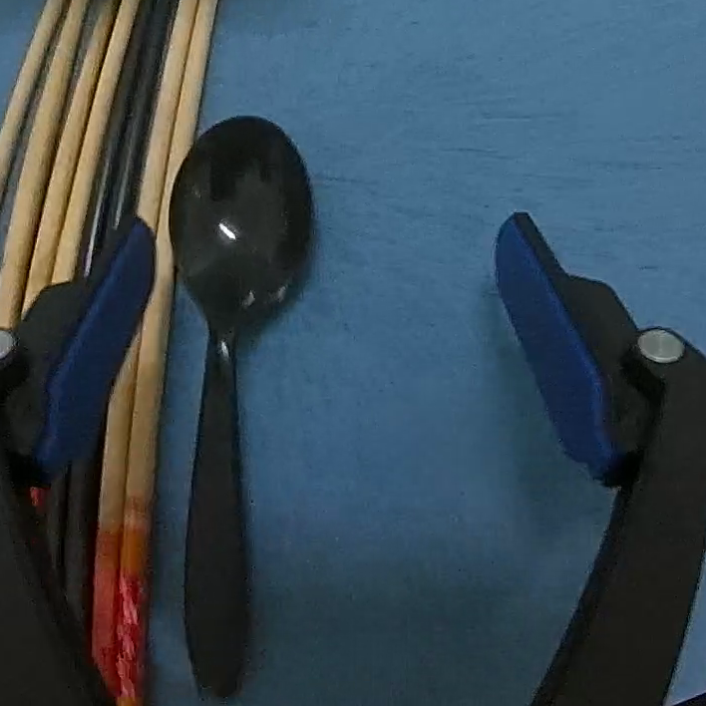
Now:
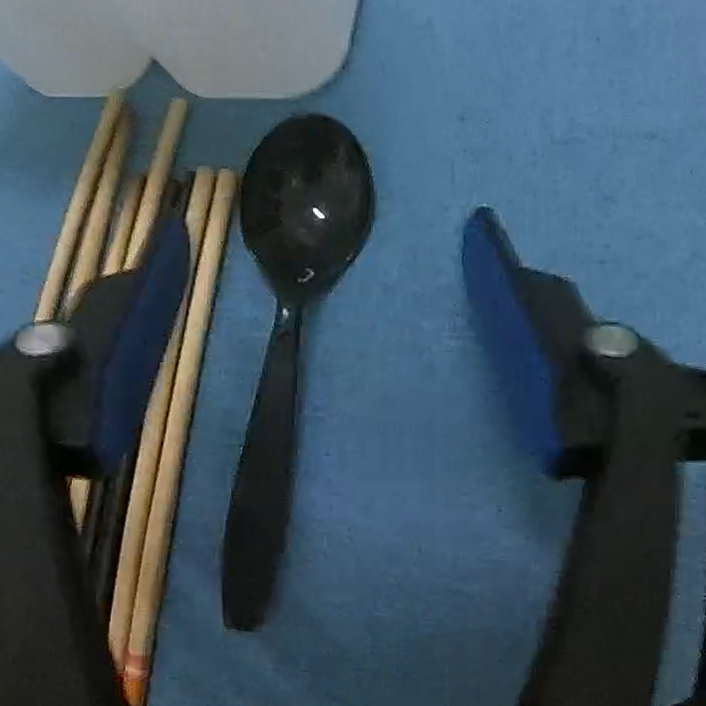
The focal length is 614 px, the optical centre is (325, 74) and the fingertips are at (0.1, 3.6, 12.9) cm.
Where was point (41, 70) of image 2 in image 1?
out of view
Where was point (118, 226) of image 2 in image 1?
[90, 44]
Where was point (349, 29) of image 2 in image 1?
out of view
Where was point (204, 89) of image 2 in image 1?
out of view
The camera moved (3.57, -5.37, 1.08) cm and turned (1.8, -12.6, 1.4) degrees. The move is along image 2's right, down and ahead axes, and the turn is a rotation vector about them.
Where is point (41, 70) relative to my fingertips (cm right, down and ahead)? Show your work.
Match in image 1: out of view, so can't triangulate
Depth by eye ≈ 22.1 cm
Right of the camera ≈ -11.0 cm
Down from the camera ≈ -0.2 cm
From the fingertips = (right, down, depth) - fingertips = (-11.0, -0.2, 22.1) - (0.1, 3.6, 12.9) = (-11.1, -3.8, 9.2) cm
Between the fingers? no
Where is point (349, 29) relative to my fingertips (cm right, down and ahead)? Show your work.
Match in image 1: out of view, so can't triangulate
Depth by eye ≈ 19.4 cm
Right of the camera = (x - centre x) × depth / focal length = (349 - 325) × 19.4 / 614 = 0.8 cm
Down from the camera = (y - centre y) × depth / focal length = (29 - 74) × 19.4 / 614 = -1.4 cm
From the fingertips = (right, down, depth) - fingertips = (0.8, -1.4, 19.4) - (0.1, 3.6, 12.9) = (0.7, -5.0, 6.5) cm
Between the fingers? no
